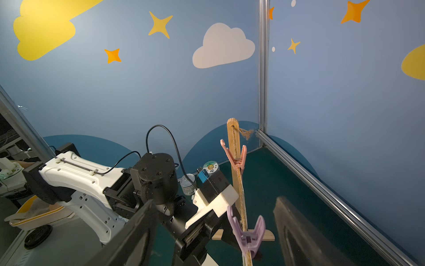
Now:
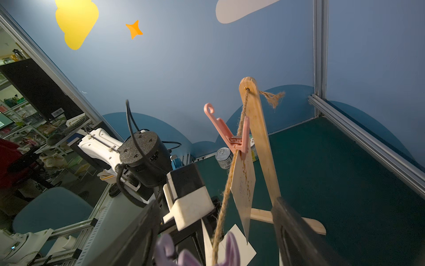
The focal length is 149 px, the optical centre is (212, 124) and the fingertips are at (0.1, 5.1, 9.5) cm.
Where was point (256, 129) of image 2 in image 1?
[239, 154]
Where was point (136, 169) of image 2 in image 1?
[156, 185]
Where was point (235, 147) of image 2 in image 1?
[237, 165]
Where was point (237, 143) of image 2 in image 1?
[238, 163]
